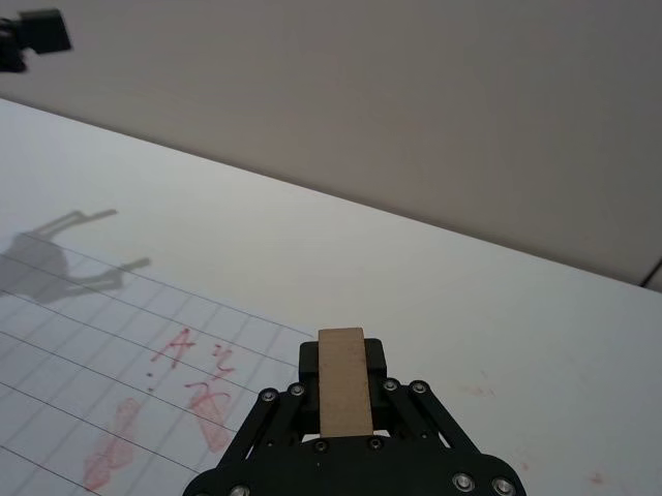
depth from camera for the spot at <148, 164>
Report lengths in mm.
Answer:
448 millimeters
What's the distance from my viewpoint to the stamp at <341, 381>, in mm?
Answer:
144 millimeters
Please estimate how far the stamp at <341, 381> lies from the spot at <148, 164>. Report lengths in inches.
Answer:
15.5 inches
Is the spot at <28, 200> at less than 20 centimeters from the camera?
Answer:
no
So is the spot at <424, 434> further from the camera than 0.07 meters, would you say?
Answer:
yes
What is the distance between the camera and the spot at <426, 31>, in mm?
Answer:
340 millimeters
